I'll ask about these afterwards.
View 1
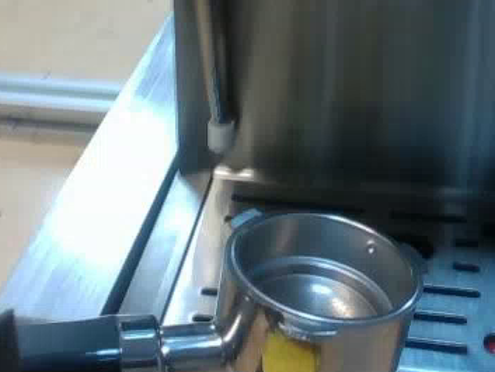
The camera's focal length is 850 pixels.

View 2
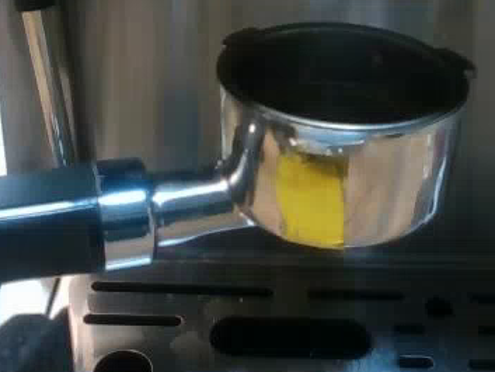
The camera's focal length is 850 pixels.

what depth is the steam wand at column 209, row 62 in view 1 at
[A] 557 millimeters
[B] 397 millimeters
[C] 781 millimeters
[B]
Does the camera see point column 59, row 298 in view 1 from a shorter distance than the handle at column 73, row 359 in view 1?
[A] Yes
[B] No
[B]
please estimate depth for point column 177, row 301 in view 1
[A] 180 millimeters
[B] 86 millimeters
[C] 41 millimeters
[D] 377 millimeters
[D]
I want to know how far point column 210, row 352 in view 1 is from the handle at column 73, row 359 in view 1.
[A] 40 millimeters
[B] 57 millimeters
[A]
